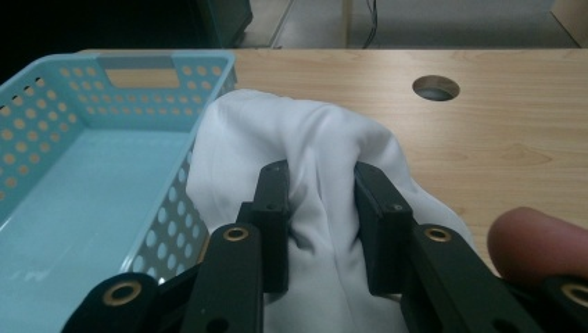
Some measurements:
- The spot at pixel x=487, y=35 or the basket near x=42, y=97, which one's closer?
- In the comparison between the basket near x=42, y=97 and the spot at pixel x=487, y=35, the closer to the camera is the basket near x=42, y=97.
